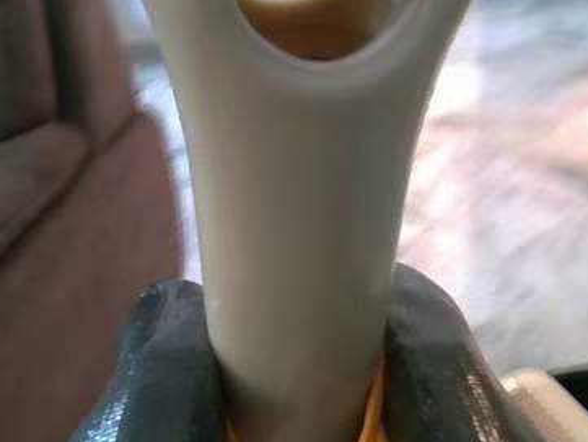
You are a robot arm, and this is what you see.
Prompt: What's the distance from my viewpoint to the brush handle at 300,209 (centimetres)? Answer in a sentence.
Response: The distance between the lens and the brush handle at 300,209 is 6.1 centimetres.

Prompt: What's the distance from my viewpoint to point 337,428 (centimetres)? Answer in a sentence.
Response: The distance between the lens and point 337,428 is 7.6 centimetres.

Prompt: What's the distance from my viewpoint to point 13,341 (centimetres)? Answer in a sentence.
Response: The distance between the lens and point 13,341 is 82.3 centimetres.

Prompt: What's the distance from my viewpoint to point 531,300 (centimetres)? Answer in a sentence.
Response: The distance between the lens and point 531,300 is 122.3 centimetres.

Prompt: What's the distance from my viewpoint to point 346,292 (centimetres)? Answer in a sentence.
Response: The distance between the lens and point 346,292 is 6.7 centimetres.

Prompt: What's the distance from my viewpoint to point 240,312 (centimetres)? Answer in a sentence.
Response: The distance between the lens and point 240,312 is 6.8 centimetres.

